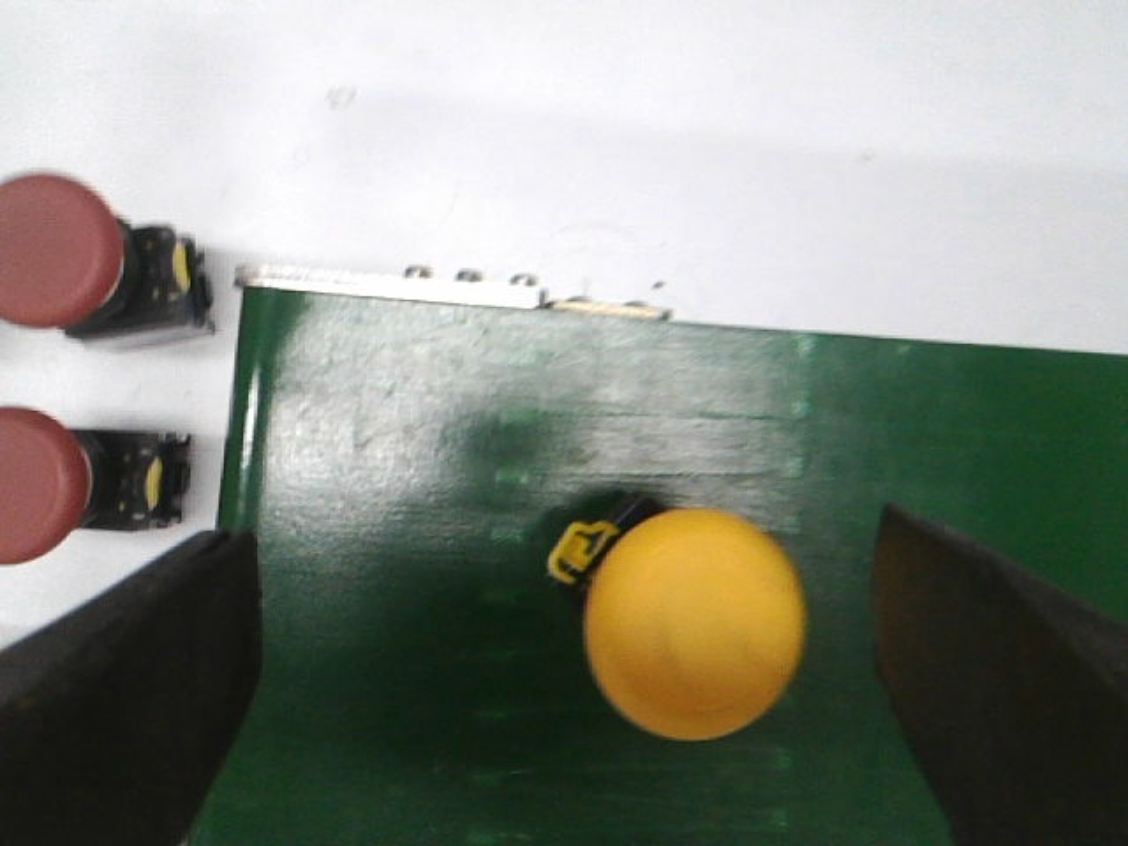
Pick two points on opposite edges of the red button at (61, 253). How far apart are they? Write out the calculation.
Real size: about 3.6 cm
Opposite edges: (61, 177), (61, 326)
Size in the image = 326 - 177 = 149 px
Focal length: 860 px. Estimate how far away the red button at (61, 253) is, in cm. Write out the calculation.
Depth = focal length * real size / size in the image = 860 * 3.6 / 149 = 20.8 cm
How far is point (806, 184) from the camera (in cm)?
29.8
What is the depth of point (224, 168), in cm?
28.7
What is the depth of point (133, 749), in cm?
7.4
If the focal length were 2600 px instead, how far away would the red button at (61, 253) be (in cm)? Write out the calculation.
Depth = focal length * real size / size in the image = 2600 * 3.6 / 149 = 62.8 cm
